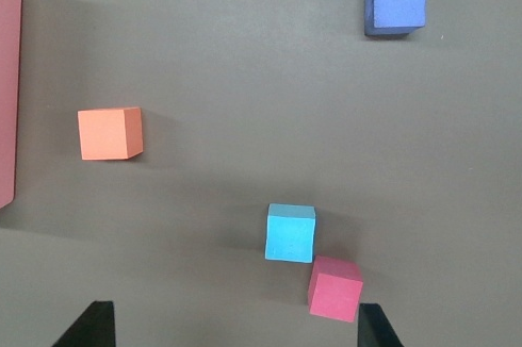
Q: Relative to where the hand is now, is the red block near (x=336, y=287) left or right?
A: I'd say right.
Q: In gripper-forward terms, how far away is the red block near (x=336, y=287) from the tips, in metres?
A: Looks like 0.354 metres.
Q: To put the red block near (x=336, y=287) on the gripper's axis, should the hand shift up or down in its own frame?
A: It's down in the gripper's frame.
